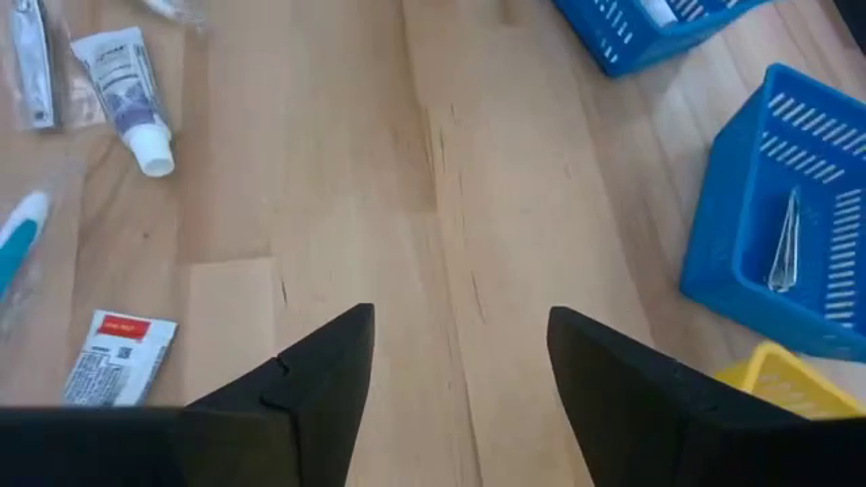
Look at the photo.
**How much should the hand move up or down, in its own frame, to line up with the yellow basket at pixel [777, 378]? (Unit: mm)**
down: 73 millimeters

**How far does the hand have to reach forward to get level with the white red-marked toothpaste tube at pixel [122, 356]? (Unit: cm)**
around 7.1 centimeters

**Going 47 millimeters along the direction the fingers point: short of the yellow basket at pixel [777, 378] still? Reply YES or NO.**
YES

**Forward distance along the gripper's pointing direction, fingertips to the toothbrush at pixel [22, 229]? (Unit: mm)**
around 100 millimeters

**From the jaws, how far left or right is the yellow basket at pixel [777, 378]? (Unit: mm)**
right: 151 millimeters

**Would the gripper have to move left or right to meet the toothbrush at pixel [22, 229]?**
left

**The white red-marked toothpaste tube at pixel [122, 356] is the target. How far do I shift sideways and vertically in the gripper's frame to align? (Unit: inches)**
left: 5.9 inches, then down: 2.4 inches

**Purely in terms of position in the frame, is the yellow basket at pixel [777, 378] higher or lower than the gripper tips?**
lower

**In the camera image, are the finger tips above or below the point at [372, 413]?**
above

